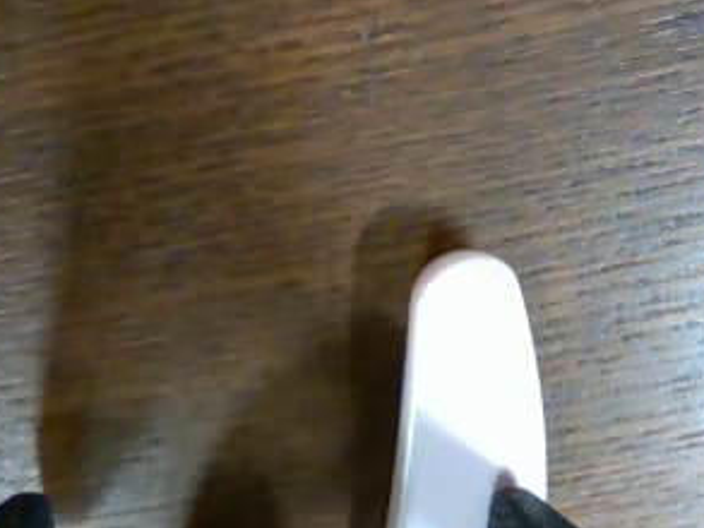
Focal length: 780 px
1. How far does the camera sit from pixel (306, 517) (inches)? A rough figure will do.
Depth: 4 inches.
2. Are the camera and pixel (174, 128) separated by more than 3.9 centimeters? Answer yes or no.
yes
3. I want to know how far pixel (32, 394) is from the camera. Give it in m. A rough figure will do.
The depth is 0.09 meters.
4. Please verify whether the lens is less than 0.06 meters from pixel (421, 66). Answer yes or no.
no
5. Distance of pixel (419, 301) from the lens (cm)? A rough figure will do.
The depth is 9 centimeters.
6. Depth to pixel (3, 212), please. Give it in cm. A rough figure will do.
That's 8 centimeters.
